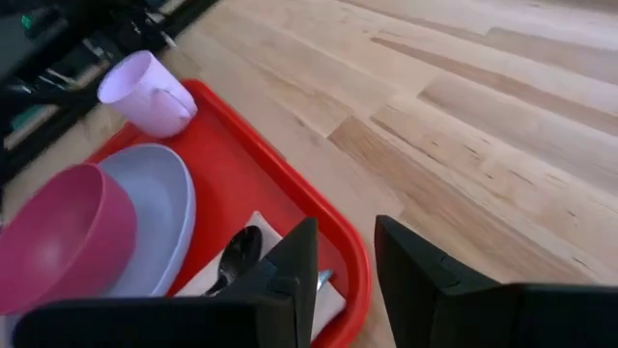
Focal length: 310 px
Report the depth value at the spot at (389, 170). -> Approximately 28.9 centimeters.
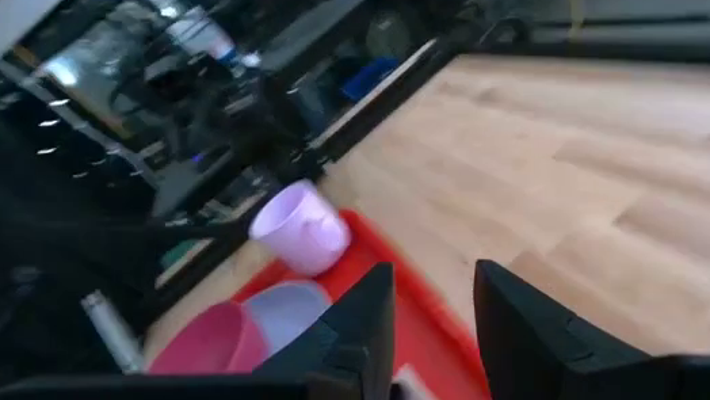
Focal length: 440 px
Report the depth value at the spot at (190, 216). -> Approximately 111.8 centimeters.
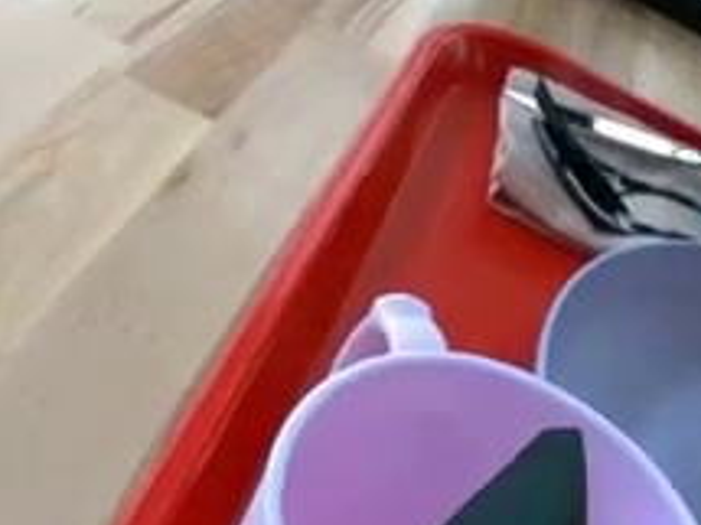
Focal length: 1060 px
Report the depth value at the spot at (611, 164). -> Approximately 47.8 centimeters.
